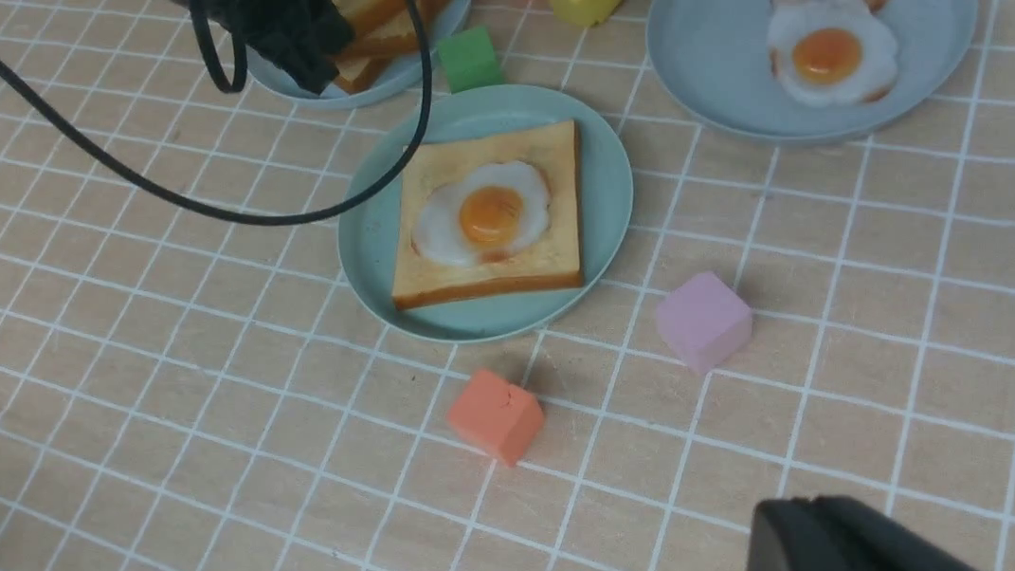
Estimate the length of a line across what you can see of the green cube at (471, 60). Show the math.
Actual size: about 3.6 cm
Opposite edges: (443, 71), (495, 52)
Size in pixels = sqrt((495 - 443)^2 + (71 - 52)^2) = 55 px
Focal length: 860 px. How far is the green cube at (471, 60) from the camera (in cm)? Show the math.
Distance = focal length * actual size / size in pixels = 860 * 3.6 / 55 = 56.3 cm
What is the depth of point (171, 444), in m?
0.550
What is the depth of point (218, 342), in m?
0.574
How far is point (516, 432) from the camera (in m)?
0.454
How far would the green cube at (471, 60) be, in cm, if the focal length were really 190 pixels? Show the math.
Distance = focal length * actual size / size in pixels = 190 * 3.6 / 55 = 12.4 cm
